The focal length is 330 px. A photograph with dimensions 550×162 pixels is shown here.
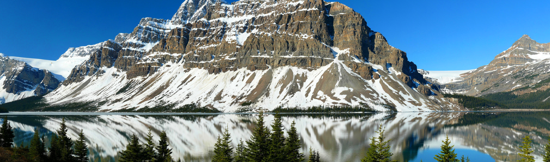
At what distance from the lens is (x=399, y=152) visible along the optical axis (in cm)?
5301

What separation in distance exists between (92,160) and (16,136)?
46.8 meters

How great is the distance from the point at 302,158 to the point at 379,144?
8.39 m

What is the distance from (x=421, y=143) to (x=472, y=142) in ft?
39.2

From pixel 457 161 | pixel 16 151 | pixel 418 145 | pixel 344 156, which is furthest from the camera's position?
pixel 418 145

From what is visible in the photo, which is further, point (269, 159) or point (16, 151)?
point (16, 151)

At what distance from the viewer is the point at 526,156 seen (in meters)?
18.6

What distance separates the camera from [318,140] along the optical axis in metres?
69.7

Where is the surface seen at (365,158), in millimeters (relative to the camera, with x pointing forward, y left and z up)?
(27146, -7774, -6616)

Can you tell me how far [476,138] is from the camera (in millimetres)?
72043

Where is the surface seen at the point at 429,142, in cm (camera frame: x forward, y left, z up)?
(6552, -3245, -1295)

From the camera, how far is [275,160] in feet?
85.7

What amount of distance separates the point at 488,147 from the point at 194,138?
207 feet

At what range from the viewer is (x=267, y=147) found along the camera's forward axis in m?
26.8

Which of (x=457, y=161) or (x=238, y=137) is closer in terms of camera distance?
(x=457, y=161)

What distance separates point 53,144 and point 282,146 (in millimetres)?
24395

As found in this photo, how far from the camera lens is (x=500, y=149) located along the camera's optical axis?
2236 inches

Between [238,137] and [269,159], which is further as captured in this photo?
[238,137]

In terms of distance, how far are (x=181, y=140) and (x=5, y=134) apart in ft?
96.9

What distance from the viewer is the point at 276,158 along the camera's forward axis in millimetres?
26223

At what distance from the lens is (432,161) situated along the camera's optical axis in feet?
151

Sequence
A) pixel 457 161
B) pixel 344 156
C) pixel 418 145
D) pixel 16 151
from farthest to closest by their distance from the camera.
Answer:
pixel 418 145
pixel 344 156
pixel 16 151
pixel 457 161

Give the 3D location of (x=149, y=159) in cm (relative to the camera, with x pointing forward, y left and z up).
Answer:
(3838, 1368, -879)
